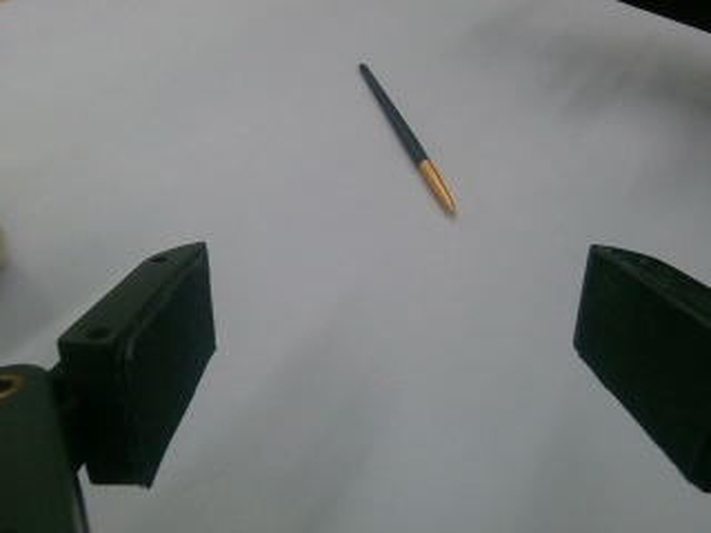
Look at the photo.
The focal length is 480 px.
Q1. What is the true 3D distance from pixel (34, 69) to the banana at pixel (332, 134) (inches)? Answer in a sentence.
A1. I can't see the banana here.

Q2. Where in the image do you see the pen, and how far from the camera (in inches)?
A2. (407, 138), 11.4 inches

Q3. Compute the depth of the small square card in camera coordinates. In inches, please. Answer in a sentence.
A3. I don't see a small square card.

